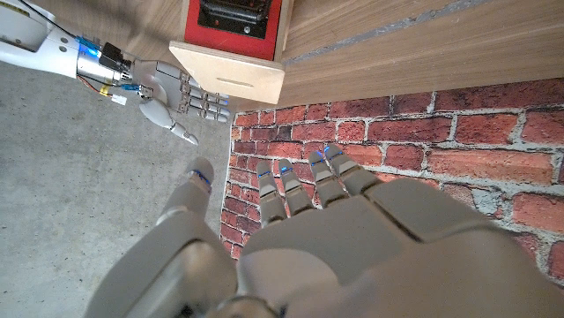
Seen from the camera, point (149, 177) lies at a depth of 35 inches.
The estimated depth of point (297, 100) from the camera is 28 inches.
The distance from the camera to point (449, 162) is 18 inches.
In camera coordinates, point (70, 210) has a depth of 29 inches.
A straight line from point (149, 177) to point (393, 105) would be 39 inches long.
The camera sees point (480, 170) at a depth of 16 inches.
